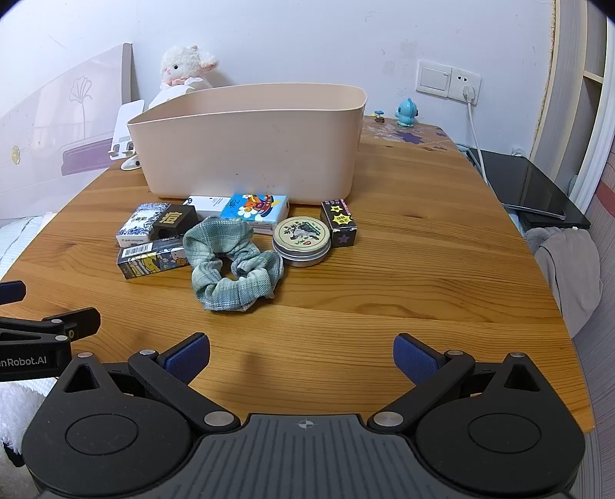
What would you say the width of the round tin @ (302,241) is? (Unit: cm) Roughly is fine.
5 centimeters

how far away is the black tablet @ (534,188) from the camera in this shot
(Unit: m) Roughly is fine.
0.48 meters

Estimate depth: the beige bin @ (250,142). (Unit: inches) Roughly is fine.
10 inches

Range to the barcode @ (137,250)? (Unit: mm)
247 millimeters

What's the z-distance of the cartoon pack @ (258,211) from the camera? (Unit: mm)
287 millimeters

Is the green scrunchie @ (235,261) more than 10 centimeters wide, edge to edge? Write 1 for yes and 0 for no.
0

